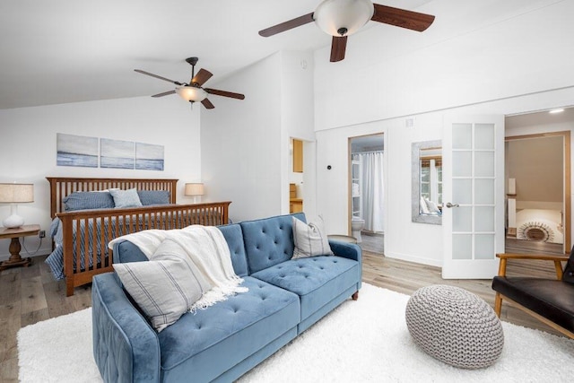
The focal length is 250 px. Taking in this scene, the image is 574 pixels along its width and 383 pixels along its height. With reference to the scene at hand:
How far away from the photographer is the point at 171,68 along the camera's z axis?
3.80 meters

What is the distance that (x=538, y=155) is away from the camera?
5723 mm

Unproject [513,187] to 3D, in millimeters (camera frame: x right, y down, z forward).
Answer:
(5434, -86, 6047)

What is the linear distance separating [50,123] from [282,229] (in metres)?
4.34

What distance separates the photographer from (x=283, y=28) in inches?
79.9

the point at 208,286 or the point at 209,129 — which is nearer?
the point at 208,286

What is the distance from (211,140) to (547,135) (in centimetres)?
640

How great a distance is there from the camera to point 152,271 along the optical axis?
140 cm

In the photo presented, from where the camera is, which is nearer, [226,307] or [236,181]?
[226,307]

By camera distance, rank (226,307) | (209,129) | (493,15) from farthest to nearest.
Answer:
(209,129)
(493,15)
(226,307)

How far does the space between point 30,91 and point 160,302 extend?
3711mm

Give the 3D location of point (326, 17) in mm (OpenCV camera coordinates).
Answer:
(279, -1215, 1760)

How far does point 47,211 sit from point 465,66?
21.8 ft

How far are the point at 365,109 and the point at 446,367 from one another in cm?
365

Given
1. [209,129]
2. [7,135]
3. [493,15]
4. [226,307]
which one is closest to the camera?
[226,307]

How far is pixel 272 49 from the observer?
4133 millimetres

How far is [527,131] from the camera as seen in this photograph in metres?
4.52

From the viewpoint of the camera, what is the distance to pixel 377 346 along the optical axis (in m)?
1.84

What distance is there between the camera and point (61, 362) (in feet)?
5.48

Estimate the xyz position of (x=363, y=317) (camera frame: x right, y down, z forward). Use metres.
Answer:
(0.68, 1.12, 2.23)

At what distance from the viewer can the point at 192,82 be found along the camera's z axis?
3.39 meters

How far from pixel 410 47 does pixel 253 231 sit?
3.62 metres

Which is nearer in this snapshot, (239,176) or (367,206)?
(239,176)
